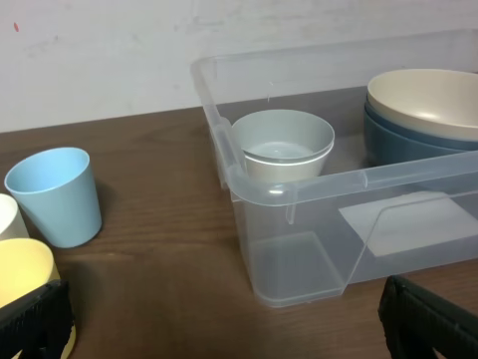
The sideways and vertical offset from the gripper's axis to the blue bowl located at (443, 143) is 21.3 cm to the right and 3.0 cm down.
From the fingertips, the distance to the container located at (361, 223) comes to 15.4 cm.
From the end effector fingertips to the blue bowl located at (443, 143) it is 30.7 cm.
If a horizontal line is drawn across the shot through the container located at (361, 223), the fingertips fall below it.
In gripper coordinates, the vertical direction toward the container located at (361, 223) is down.
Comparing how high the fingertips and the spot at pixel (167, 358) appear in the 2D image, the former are higher.
